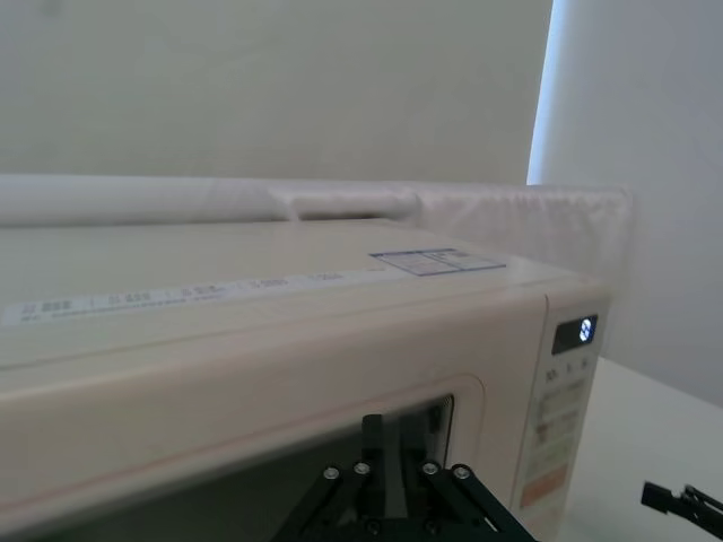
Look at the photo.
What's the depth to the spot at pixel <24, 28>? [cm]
The range from the camera to the spot at pixel <24, 28> is 41.2 cm.
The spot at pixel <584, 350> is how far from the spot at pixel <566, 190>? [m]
Between the spot at pixel <566, 190> and the spot at pixel <584, 350>, the distance is 0.550 m.
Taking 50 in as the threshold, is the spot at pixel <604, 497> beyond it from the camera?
no
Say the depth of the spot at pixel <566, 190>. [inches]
The range from the camera to the spot at pixel <566, 190> is 31.6 in.
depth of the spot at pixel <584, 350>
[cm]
The depth of the spot at pixel <584, 350> is 33.4 cm.
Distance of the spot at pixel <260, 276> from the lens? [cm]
Seen from the camera, the spot at pixel <260, 276> lies at a depth of 27.8 cm.
